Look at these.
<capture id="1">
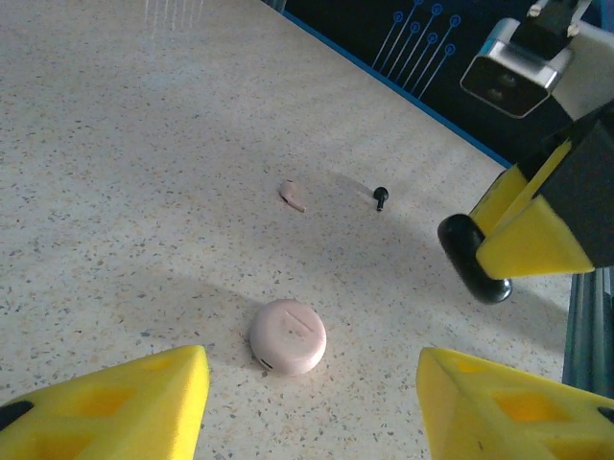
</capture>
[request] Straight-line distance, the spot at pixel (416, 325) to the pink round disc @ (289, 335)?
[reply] Roughly 123 mm.
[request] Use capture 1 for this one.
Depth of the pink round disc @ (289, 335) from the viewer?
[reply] 228 mm or so.
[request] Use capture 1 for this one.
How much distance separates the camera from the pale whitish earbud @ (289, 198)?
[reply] Approximately 342 mm.
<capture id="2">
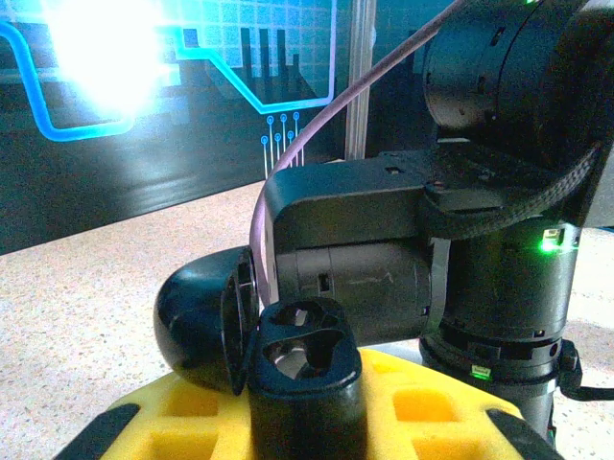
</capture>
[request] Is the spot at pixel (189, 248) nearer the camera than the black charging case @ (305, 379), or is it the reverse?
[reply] It's the black charging case @ (305, 379).
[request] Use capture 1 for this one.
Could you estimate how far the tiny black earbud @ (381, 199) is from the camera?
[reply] Its depth is about 392 mm.
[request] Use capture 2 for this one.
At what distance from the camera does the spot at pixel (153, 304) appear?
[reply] About 425 mm from the camera.
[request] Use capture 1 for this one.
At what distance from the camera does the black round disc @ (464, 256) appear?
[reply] Roughly 173 mm.
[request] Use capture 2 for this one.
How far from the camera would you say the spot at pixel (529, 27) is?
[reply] The camera is 107 mm from the spot at pixel (529, 27).
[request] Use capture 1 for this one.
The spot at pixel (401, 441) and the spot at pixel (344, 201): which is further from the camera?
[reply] It would be the spot at pixel (344, 201).
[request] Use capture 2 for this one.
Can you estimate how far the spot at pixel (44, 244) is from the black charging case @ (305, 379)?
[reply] Estimated: 624 mm.
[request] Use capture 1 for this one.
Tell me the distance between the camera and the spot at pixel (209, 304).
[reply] 246 mm from the camera.
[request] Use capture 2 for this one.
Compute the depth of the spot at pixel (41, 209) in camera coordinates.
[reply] 538 mm.
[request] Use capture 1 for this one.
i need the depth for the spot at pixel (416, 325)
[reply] Maybe 300 mm.
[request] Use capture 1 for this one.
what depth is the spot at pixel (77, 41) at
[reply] About 398 mm.
